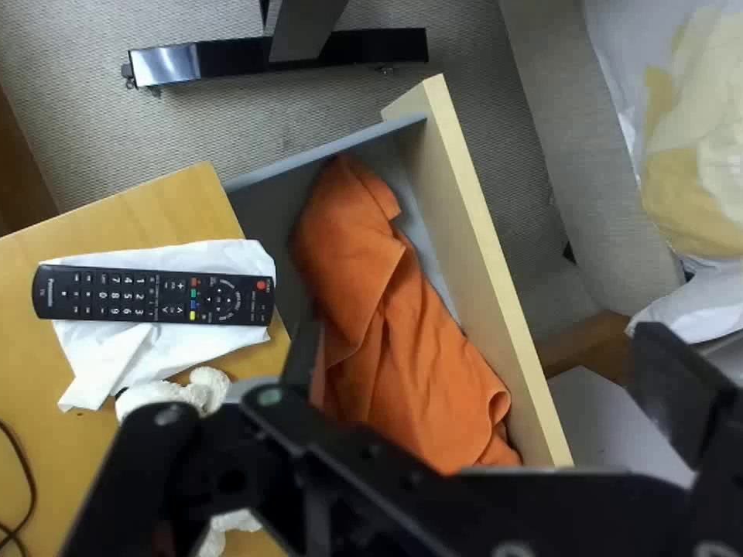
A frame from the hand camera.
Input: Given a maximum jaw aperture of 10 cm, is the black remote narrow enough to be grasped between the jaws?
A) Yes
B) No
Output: A
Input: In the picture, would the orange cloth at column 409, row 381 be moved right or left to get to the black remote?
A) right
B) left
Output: B
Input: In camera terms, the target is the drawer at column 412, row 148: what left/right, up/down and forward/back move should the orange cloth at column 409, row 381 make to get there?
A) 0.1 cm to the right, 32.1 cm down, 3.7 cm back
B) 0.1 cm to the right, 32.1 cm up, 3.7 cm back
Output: B
